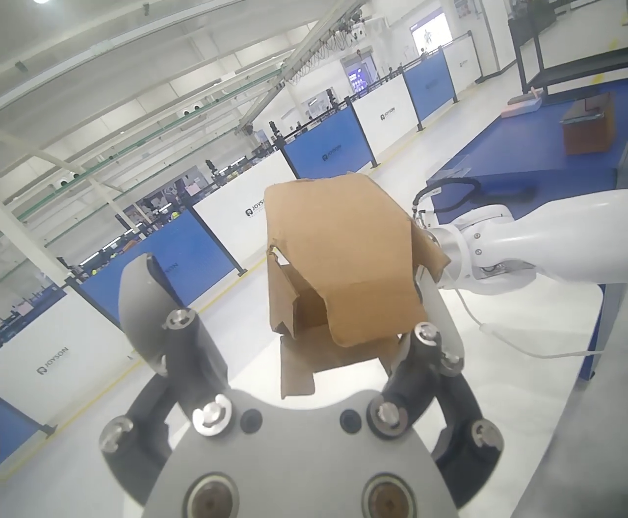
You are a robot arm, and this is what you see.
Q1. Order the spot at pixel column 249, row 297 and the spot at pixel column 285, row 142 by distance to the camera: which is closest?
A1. the spot at pixel column 249, row 297

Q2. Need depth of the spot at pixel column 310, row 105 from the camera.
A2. The depth is 5.45m.

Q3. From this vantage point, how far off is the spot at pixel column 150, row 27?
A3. The camera is 3.27m from the spot at pixel column 150, row 27.

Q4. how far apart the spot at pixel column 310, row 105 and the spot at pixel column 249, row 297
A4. Approximately 4.98m.

